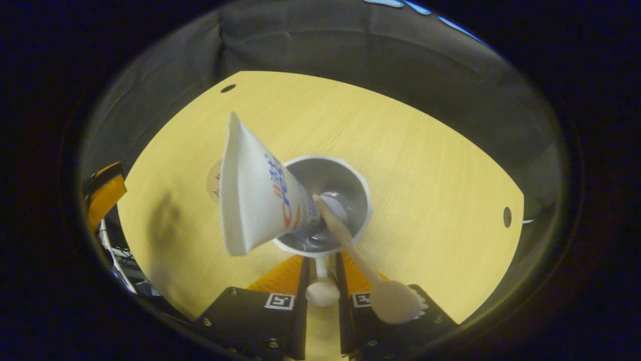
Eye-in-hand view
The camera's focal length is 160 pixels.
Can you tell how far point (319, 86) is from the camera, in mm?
Close to 273 mm.
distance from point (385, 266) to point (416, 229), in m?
Around 0.063 m, point to point.
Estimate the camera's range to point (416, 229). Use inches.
The camera is 6.6 in from point (416, 229).
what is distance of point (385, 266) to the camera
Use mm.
Close to 156 mm.
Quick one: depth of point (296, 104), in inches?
It's roughly 9.8 in from the lens.
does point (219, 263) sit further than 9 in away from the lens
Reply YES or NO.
NO
